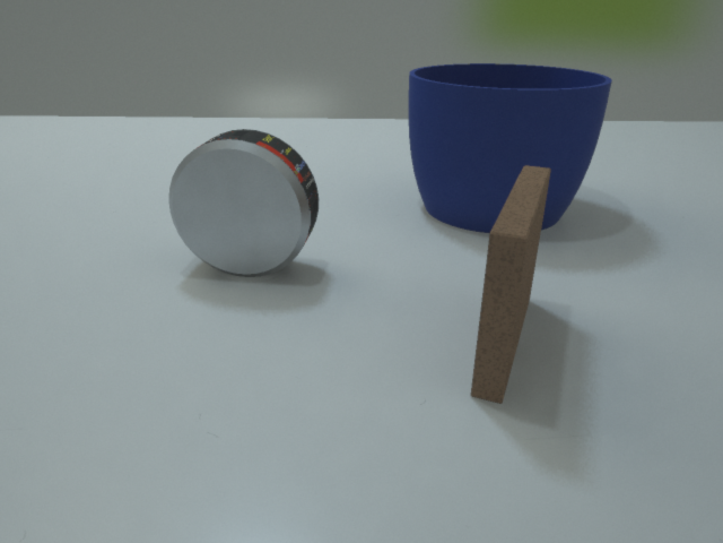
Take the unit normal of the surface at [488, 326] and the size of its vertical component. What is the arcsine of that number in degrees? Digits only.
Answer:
0
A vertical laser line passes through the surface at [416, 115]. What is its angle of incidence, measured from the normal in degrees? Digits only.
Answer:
88
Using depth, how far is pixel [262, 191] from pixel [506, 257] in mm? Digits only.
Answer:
156
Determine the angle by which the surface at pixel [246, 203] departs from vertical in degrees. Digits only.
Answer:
0
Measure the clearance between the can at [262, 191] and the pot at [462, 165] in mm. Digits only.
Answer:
100
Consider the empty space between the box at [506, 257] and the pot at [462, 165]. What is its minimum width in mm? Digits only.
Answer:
78
